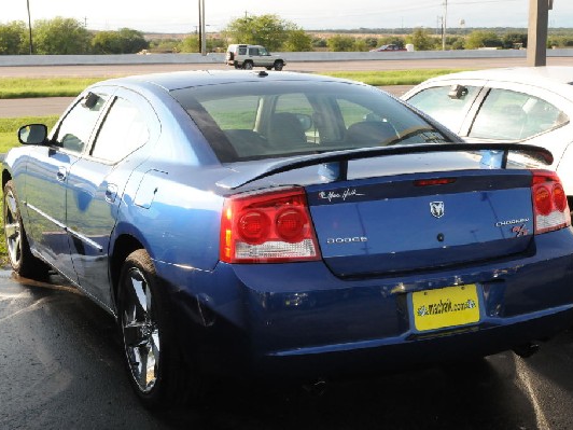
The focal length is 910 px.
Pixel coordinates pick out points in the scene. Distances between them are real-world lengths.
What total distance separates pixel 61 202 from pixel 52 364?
3.36 ft

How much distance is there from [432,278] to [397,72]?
4145cm

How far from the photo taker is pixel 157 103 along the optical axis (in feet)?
15.8

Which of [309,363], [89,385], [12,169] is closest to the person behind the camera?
[309,363]

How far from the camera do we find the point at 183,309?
3942 mm

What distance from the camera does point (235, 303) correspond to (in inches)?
143

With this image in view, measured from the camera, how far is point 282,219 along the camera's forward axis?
3.65 m

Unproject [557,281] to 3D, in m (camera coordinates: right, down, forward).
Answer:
(1.20, 0.30, 4.05)

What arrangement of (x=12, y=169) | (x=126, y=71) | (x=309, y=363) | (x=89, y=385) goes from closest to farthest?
(x=309, y=363) → (x=89, y=385) → (x=12, y=169) → (x=126, y=71)

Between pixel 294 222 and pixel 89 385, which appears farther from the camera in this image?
pixel 89 385

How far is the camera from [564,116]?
5929mm

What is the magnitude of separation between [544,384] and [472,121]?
2.46 metres

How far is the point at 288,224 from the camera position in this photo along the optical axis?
364 centimetres

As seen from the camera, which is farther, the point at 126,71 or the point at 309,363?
the point at 126,71

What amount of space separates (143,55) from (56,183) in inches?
2452

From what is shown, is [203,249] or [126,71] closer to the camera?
[203,249]

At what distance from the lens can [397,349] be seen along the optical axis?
12.1ft

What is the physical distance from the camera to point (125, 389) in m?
4.70

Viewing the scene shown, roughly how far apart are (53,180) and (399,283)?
2924 mm

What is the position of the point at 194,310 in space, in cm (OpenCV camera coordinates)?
(-39, 41, 386)

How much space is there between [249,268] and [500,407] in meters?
1.54

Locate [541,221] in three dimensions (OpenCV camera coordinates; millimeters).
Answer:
(1144, 29, 4099)

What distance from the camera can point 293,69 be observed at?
55.2m
